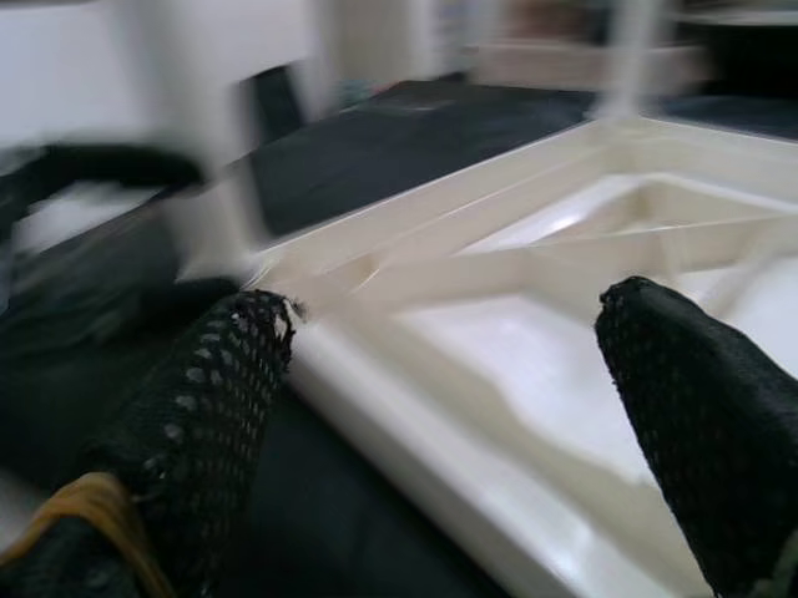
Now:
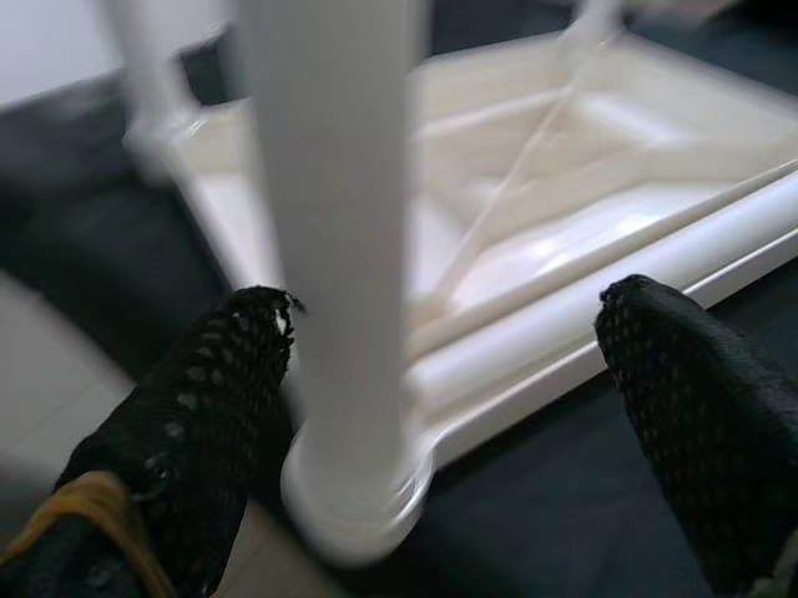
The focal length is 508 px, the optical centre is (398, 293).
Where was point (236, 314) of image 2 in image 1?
on the gripper
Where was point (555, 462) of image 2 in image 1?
out of view
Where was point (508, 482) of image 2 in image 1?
out of view
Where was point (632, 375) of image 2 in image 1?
on the gripper
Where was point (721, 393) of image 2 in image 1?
on the gripper
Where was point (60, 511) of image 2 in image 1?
on the gripper
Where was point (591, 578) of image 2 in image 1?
out of view
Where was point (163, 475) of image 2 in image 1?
on the gripper
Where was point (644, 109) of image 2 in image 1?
[718, 183]
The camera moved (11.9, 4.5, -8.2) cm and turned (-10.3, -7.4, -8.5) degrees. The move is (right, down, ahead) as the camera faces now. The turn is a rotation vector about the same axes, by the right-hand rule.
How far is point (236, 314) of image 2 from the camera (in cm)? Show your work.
In image 1: it moves with the camera, so can't triangulate
Depth ~ 8.4 cm
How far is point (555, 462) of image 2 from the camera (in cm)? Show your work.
In image 1: out of view, so can't triangulate
Depth ~ 22.2 cm
